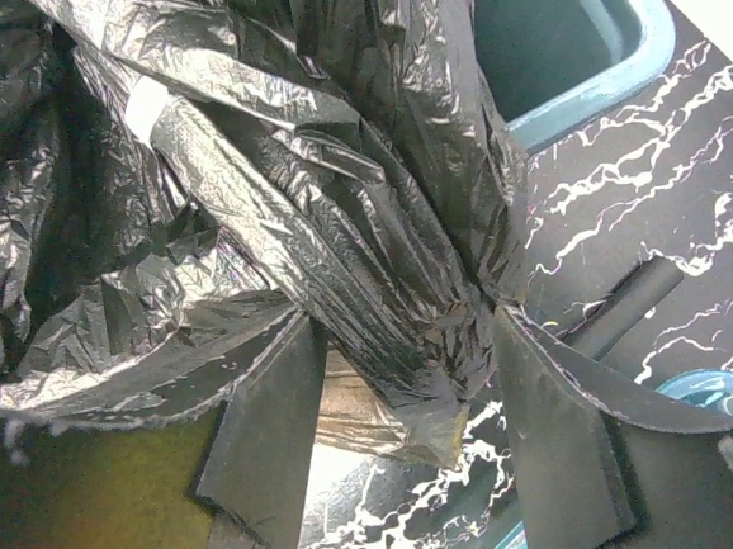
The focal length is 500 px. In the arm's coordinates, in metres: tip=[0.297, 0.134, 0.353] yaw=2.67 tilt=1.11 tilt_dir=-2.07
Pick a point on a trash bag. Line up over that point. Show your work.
Trash bag: at (285, 129)
Spot straight below the gripper: (404, 314)
Offset right in the picture: about -0.029 m
Offset up in the picture: about 0.039 m
Picture right, in the arm's axes = (cos(yaw), sin(yaw)) = (cos(2.67), sin(2.67)) = (-0.891, 0.454)
Picture up, in the arm's axes = (-sin(yaw), cos(yaw)) = (-0.454, -0.891)
Move = offset right * picture right + offset up * picture up = -0.029 * (-0.891, 0.454) + 0.039 * (-0.454, -0.891) = (0.008, -0.048) m
New position = tip + move = (0.297, 0.134) + (0.008, -0.048) = (0.305, 0.086) m
Distance to move = sqrt(0.008^2 + (-0.048)^2) = 0.049 m
Lined up before the move (within 0.02 m)? 0.049 >= 0.02, so no
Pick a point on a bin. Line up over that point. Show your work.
Bin: at (576, 34)
Spot straight below the gripper: (404, 314)
Offset right in the picture: about 0.072 m
Offset up in the picture: about 0.116 m
Picture right, in the arm's axes = (cos(yaw), sin(yaw)) = (cos(2.67), sin(2.67)) = (-0.891, 0.454)
Picture up, in the arm's axes = (-sin(yaw), cos(yaw)) = (-0.454, -0.891)
Move = offset right * picture right + offset up * picture up = 0.072 * (-0.891, 0.454) + 0.116 * (-0.454, -0.891) = (-0.117, -0.071) m
New position = tip + move = (0.297, 0.134) + (-0.117, -0.071) = (0.180, 0.063) m
Distance to move = sqrt((-0.117)^2 + (-0.071)^2) = 0.137 m
Lined up before the move (within 0.02 m)? 0.137 >= 0.02, so no
